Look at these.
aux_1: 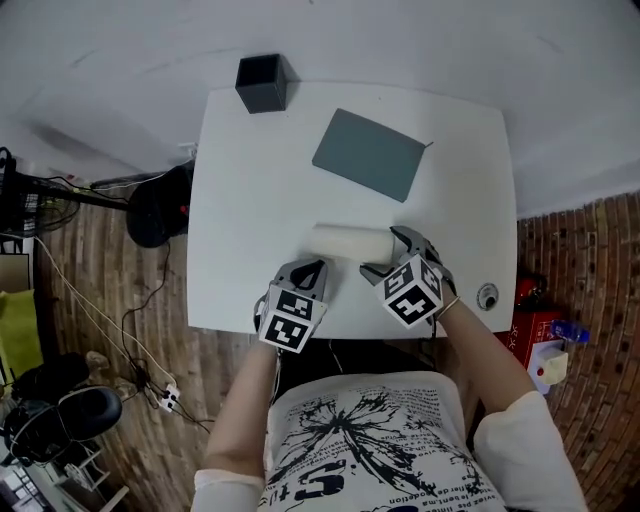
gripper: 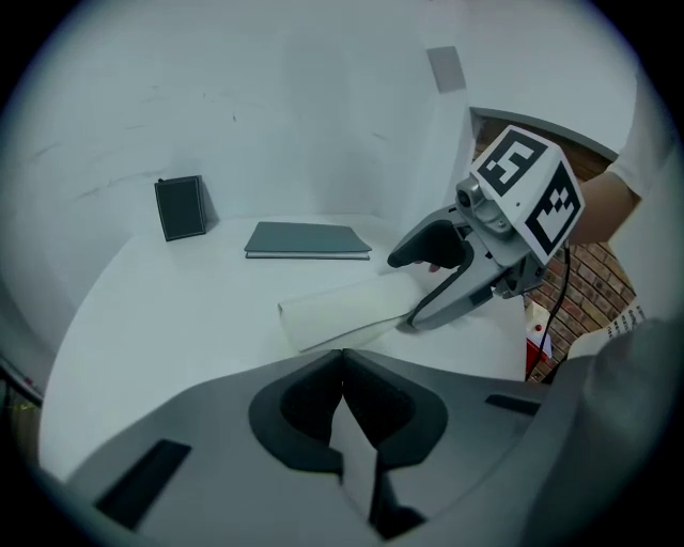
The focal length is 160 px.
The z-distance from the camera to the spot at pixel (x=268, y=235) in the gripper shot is 285 mm.
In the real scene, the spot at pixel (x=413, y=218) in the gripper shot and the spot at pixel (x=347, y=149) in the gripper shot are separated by 560 mm, point to point.
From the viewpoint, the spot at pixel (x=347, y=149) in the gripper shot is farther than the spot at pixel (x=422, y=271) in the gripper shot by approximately 159 mm.
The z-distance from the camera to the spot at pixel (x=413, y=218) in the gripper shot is 846 mm.
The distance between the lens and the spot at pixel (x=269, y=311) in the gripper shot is 161 mm.
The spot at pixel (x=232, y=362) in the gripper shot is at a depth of 108 mm.
